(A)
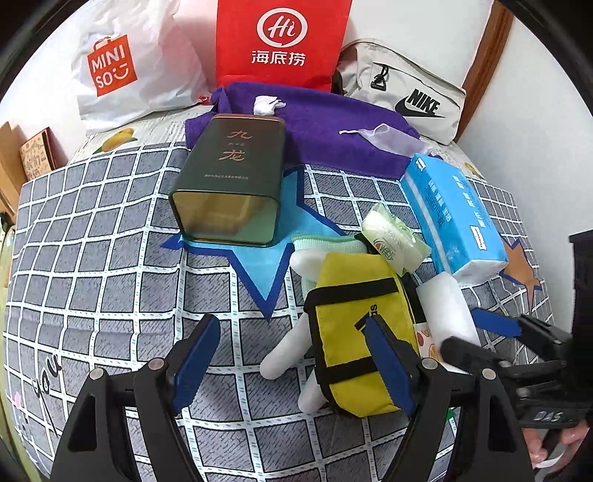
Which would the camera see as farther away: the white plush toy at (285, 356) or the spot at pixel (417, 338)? The spot at pixel (417, 338)
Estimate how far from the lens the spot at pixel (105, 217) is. Approx. 17.9 centimeters
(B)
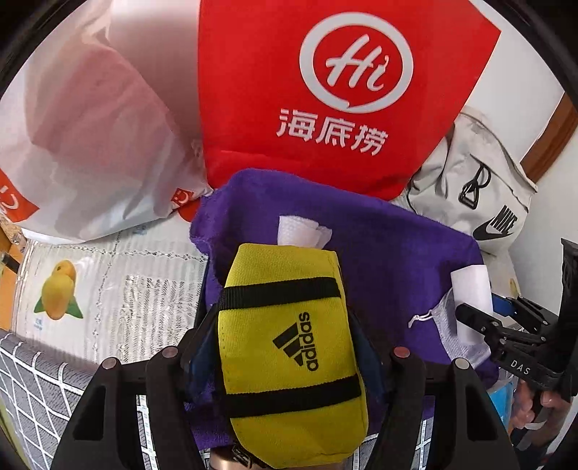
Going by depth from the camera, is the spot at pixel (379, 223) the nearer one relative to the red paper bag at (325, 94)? No
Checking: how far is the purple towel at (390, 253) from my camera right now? Approx. 22.5 centimeters
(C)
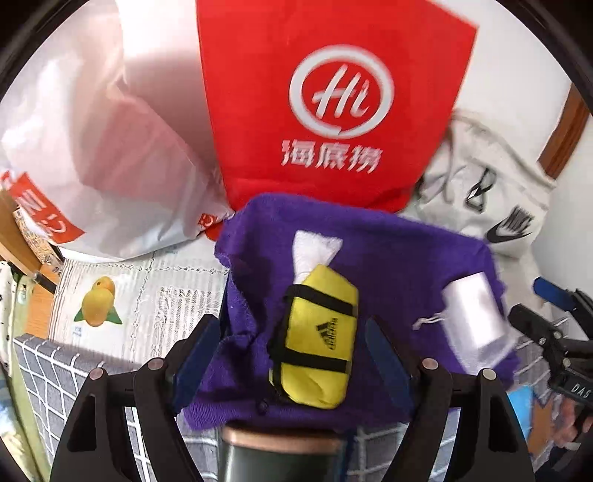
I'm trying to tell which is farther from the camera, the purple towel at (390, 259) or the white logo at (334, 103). The purple towel
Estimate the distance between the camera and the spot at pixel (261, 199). Approx. 23.9 centimeters
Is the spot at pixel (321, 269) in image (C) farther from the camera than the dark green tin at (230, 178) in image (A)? Yes
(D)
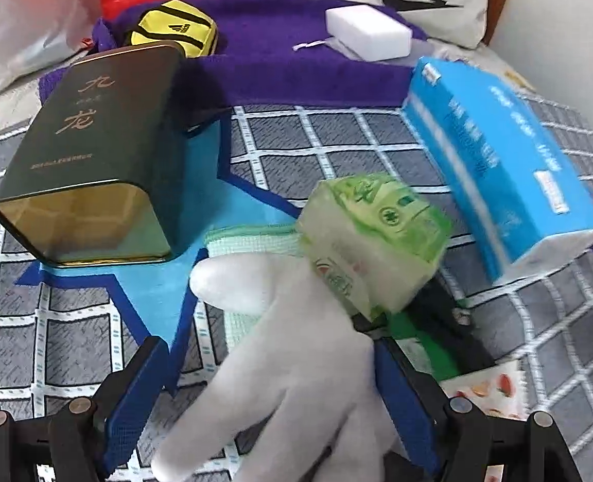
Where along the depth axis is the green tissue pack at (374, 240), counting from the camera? Approx. 11.4 centimeters
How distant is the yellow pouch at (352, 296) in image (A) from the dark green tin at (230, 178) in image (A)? Approx. 11.2 centimeters
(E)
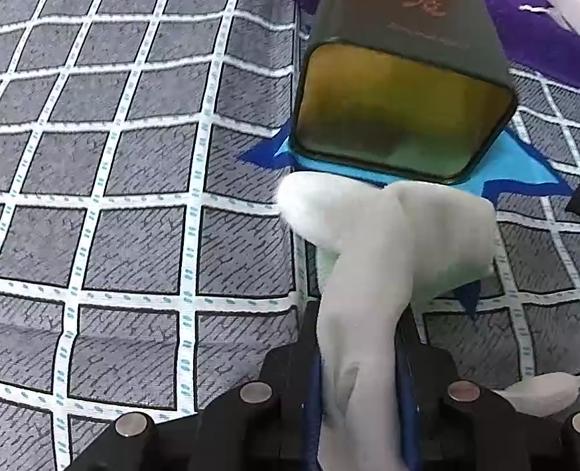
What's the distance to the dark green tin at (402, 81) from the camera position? Approx. 13.0 centimeters
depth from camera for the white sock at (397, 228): Approx. 10.4 centimeters
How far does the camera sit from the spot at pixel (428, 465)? Approx. 6.5 centimeters
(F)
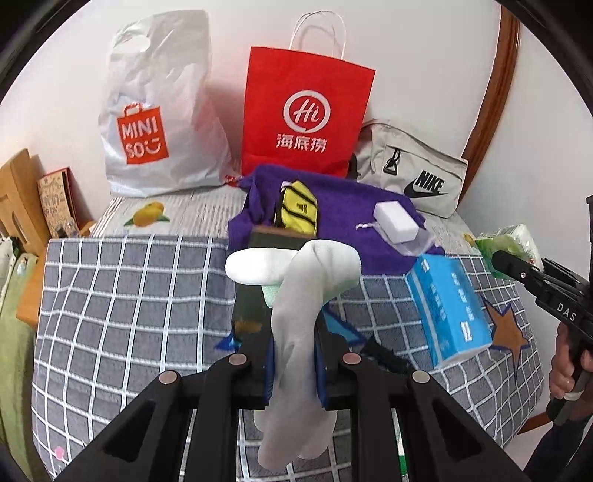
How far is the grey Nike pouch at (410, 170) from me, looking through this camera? Approx. 43.5 centimeters
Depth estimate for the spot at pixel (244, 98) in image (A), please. Approx. 32.6 centimeters
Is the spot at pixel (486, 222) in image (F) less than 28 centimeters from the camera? No
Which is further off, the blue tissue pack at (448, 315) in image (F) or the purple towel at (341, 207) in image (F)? The purple towel
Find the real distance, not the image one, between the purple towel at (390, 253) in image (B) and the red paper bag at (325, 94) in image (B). Approx. 17.3 centimeters
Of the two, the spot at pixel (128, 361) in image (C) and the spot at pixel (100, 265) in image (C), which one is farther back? The spot at pixel (100, 265) in image (C)
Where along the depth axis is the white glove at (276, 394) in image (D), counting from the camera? Approx. 10.1 centimeters
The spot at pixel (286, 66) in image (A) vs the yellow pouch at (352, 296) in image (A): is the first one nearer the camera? No
